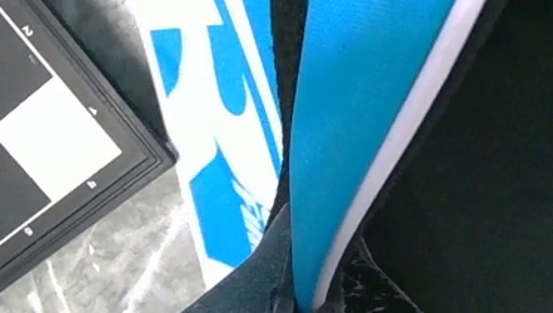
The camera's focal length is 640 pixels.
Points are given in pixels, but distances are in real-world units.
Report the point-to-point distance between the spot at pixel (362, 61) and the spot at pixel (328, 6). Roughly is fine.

1 cm

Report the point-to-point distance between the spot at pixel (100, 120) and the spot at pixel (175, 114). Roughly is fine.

3 cm

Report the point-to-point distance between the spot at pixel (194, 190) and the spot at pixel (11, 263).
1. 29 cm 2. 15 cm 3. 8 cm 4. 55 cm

3

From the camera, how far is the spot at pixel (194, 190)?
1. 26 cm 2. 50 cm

1

